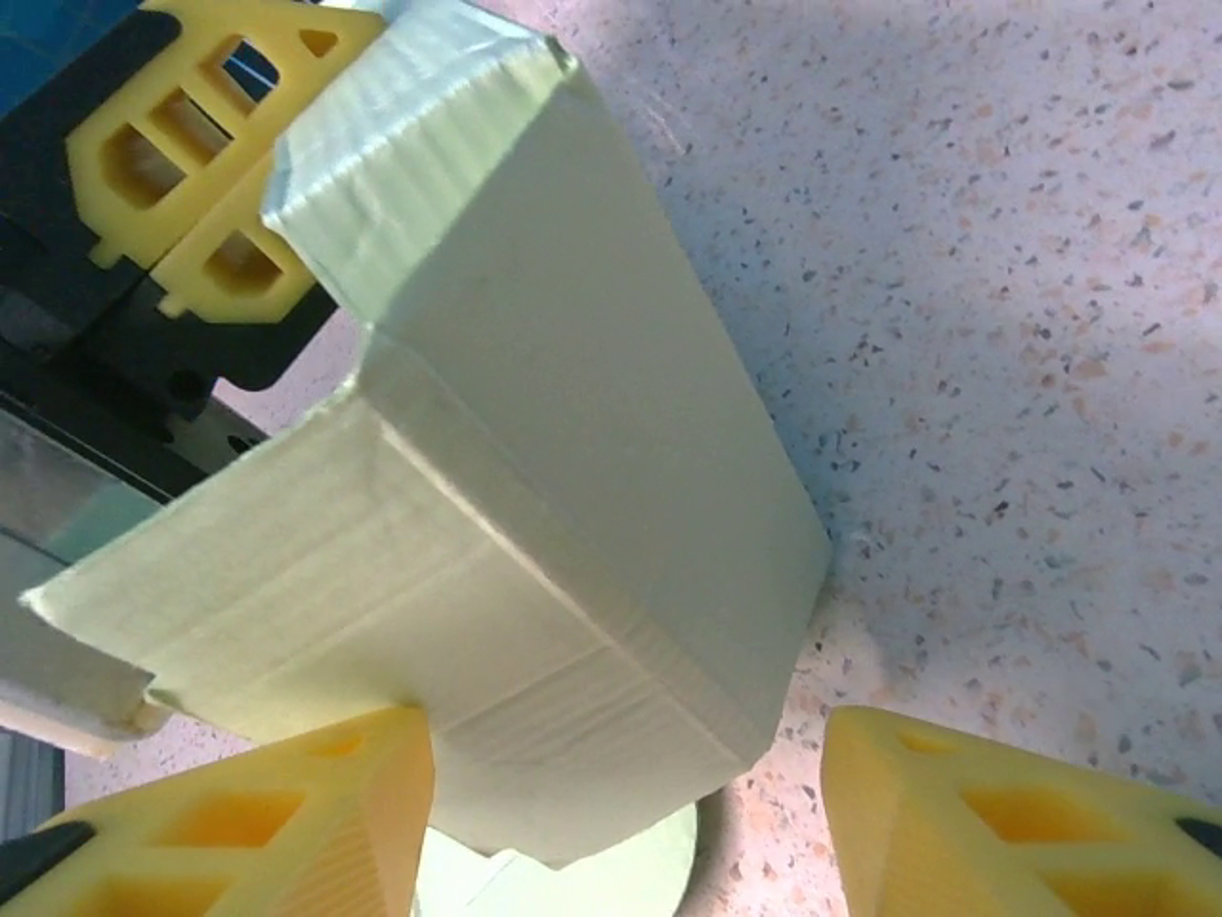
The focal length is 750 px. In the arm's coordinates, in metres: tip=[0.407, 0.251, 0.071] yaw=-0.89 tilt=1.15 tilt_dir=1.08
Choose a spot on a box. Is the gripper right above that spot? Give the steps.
Box: pixel (541, 533)
Going straight down, the gripper lands at: (702, 760)
Error right in the image ≈ 0.012 m (as if seen from straight overhead; perspective puts the point's pixel left of the landing spot)
Error up in the image ≈ 0.016 m
Image right, in the arm's axes = (cos(yaw), sin(yaw)) = (cos(-0.89), sin(-0.89)) = (0.629, -0.777)
Image up, in the arm's axes = (-sin(yaw), cos(yaw)) = (0.777, 0.629)
Move = error right × image right + error up × image up = 0.012 × (0.629, -0.777) + 0.016 × (0.777, 0.629) = (0.020, 0.001) m
Goal = tip + move = (0.407, 0.251) + (0.020, 0.001) = (0.427, 0.252) m
Distance to move = √(0.020² + 0.001²) = 0.02002 m
Lined up (within 0.02 m)? 0.02002 ≥ 0.02, so no
